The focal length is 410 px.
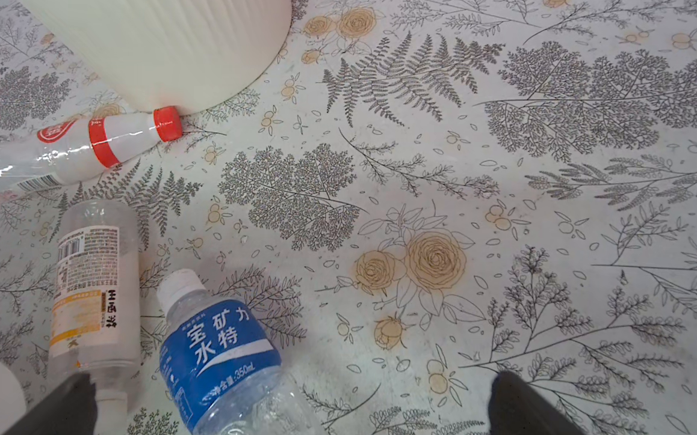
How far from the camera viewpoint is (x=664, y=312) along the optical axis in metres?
0.264

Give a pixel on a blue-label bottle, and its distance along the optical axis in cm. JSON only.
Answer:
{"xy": [221, 359], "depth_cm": 22.9}

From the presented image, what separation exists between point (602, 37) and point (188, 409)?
0.389 metres

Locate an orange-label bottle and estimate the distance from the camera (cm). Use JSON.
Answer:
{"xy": [93, 297], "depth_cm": 26.1}

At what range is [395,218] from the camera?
309mm

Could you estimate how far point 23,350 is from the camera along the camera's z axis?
316mm

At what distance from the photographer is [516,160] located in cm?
31.3

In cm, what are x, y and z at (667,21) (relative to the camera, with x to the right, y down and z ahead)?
(24.4, -14.4, 33.7)

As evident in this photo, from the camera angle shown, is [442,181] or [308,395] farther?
[442,181]

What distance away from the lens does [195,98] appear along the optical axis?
36.4cm

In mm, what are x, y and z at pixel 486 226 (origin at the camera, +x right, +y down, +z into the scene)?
(92, 4, 298)

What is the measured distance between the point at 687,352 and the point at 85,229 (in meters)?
0.381

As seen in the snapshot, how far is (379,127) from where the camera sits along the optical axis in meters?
0.343

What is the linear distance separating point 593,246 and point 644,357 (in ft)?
0.198

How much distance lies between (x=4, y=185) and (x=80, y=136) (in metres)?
0.102

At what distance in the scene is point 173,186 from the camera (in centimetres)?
35.5

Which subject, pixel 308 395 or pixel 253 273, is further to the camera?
pixel 253 273

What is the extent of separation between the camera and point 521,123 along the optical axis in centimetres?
32.4

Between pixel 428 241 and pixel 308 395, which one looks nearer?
pixel 308 395
